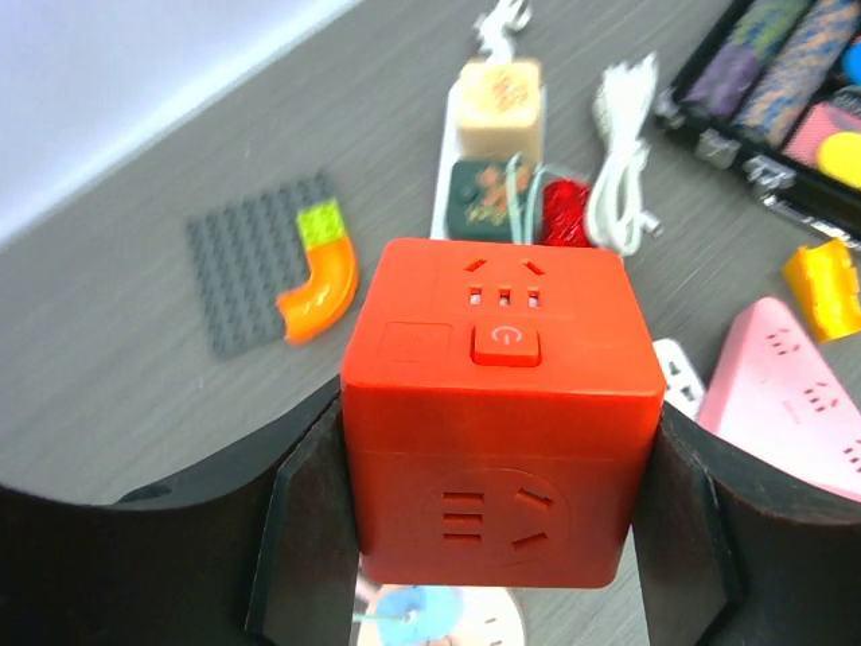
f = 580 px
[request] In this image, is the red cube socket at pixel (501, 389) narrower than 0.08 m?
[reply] yes
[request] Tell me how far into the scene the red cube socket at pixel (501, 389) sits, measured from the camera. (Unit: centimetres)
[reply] Close to 10.0 cm.
